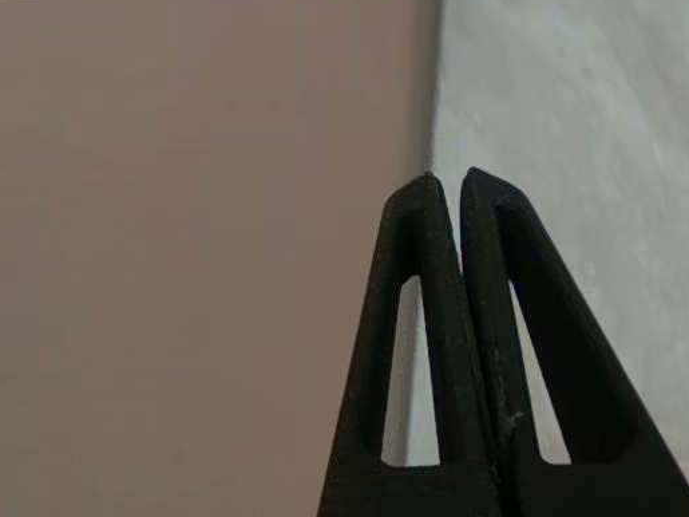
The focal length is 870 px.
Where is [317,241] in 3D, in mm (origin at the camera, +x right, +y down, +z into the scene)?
(-18, -11, 563)

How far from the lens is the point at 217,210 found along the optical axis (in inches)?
18.03

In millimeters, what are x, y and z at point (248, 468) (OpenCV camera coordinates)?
(-55, 118, 495)

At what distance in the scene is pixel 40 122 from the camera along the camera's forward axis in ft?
1.25

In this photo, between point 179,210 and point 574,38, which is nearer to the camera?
point 179,210

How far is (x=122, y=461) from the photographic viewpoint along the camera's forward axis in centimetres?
42.3

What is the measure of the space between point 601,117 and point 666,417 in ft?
0.89

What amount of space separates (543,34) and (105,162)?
537mm

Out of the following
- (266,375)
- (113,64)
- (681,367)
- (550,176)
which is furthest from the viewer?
(550,176)

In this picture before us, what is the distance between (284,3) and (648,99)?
395 millimetres

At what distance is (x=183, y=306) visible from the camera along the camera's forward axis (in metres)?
0.44

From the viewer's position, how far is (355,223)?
63.6 centimetres

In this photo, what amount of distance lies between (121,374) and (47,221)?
79mm

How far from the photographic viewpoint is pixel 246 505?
1.634 ft

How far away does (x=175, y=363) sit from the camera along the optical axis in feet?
1.42

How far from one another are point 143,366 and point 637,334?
1.502ft

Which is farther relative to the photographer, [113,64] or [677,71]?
[677,71]

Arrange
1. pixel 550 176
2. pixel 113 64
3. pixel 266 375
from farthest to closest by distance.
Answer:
pixel 550 176, pixel 266 375, pixel 113 64

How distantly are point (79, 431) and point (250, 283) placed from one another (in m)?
0.12

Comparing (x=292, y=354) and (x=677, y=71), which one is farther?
(x=677, y=71)

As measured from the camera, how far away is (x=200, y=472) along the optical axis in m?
0.46

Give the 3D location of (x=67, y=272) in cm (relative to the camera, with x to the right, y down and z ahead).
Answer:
(-12.2, 0.6, 38.9)

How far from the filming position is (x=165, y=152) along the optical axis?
429 millimetres
